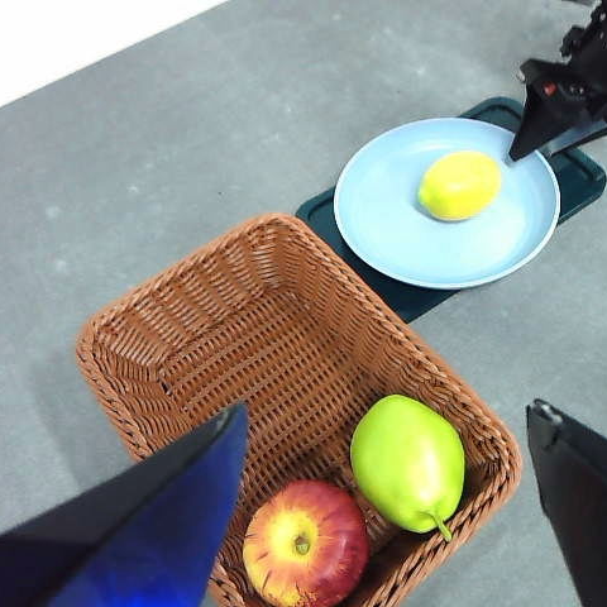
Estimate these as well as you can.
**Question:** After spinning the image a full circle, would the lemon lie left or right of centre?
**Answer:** Right.

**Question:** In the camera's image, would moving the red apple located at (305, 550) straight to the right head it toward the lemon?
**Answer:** Yes.

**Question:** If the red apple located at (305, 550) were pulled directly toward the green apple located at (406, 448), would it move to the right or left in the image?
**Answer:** Right.

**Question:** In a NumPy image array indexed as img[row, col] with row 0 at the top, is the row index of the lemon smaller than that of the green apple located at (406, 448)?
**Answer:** Yes.

